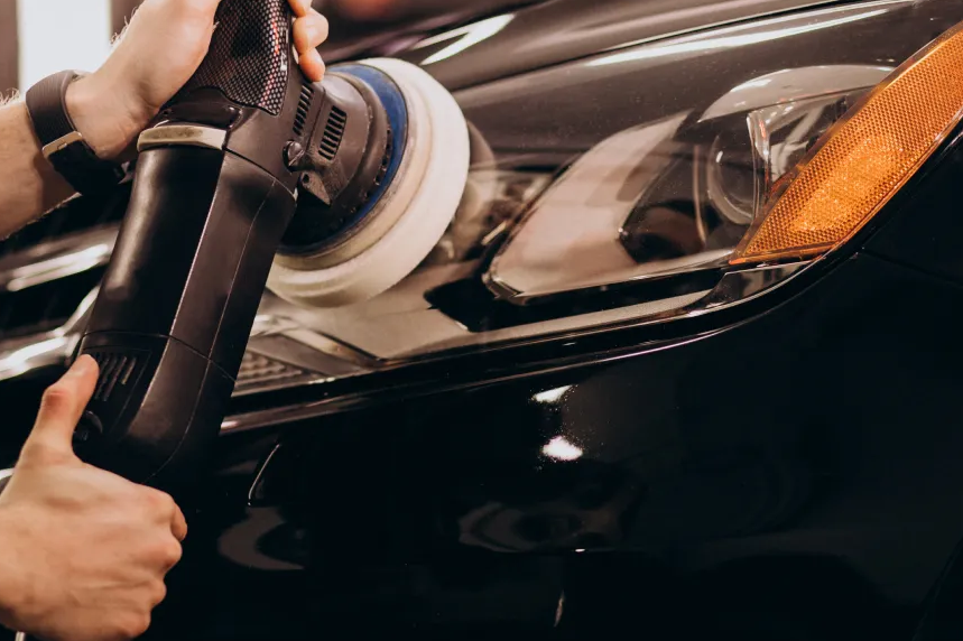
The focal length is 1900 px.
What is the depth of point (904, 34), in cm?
118.0
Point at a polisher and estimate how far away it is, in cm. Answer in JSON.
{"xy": [228, 241], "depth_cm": 116.5}
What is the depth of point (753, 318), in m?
1.12
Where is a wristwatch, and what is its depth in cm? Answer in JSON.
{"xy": [68, 138], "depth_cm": 132.9}
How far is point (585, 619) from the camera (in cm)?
111.4
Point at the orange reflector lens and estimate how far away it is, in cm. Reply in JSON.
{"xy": [880, 144], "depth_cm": 113.4}
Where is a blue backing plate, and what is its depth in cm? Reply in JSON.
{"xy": [392, 119], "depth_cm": 128.2}
